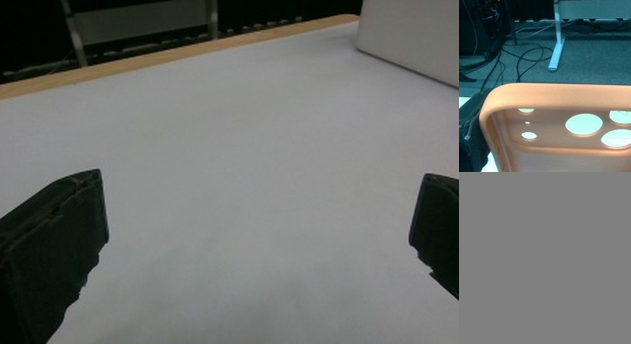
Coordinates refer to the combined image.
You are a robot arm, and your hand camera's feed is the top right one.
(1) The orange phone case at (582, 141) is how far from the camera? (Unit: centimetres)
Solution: 8.5 cm.
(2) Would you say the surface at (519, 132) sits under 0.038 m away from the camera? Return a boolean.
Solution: False
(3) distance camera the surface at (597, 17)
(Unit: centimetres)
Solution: 151.8 cm or so.
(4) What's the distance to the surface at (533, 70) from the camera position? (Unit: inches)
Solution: Looks like 59.4 in.
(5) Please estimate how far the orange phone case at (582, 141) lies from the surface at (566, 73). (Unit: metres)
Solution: approx 1.364 m
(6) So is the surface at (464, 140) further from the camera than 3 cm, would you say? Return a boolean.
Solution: True
